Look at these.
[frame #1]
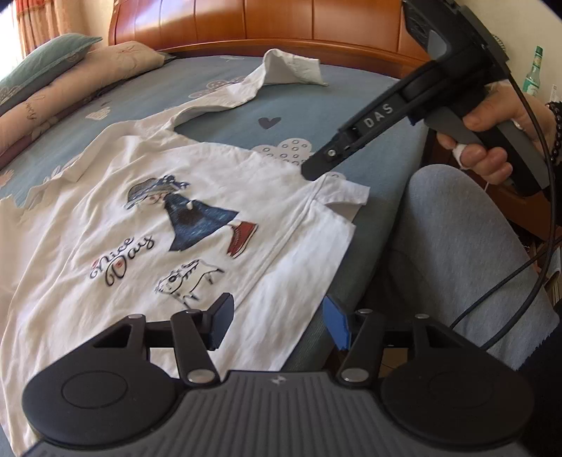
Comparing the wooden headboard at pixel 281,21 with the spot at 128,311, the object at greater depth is the wooden headboard at pixel 281,21.
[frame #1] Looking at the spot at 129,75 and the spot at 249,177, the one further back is the spot at 129,75.
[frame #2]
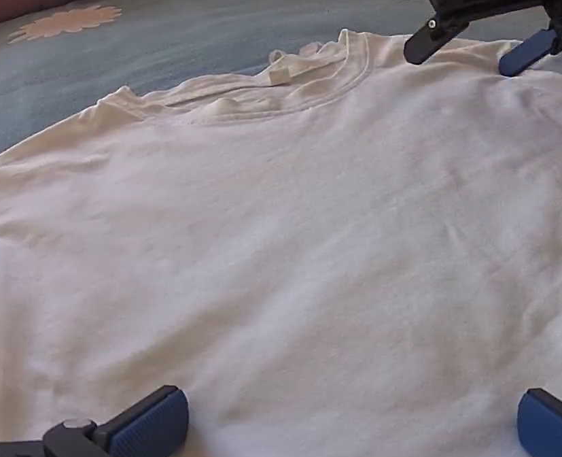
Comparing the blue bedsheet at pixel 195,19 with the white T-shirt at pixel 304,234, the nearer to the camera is the white T-shirt.
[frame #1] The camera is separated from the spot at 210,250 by 231 mm.
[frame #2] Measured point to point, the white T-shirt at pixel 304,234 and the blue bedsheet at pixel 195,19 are 376 mm apart.
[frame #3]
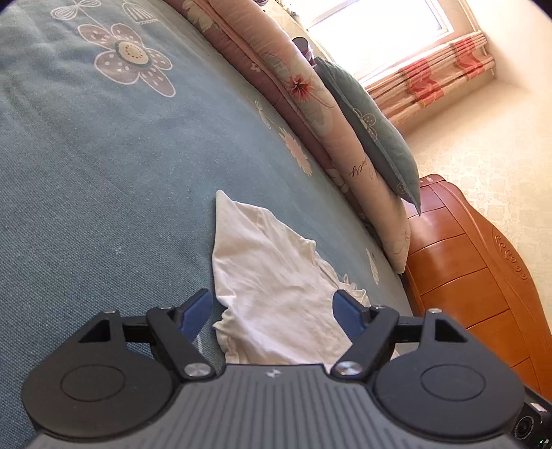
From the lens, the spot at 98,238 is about 126 mm away.
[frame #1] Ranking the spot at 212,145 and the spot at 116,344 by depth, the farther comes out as the spot at 212,145.
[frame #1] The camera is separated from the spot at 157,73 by 760 mm.
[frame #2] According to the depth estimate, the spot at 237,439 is 135 mm from the camera.
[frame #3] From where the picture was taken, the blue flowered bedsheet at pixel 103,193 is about 141 mm away.
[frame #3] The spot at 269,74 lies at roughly 648 mm from the camera.
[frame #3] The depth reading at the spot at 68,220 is 112 mm.
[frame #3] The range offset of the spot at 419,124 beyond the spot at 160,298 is 1972 mm.
